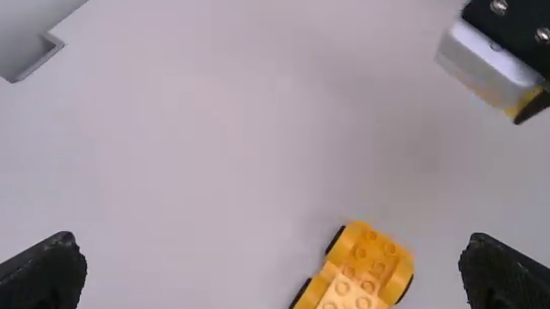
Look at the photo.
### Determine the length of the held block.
approximately 0.041 meters

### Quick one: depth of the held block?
approximately 0.158 meters

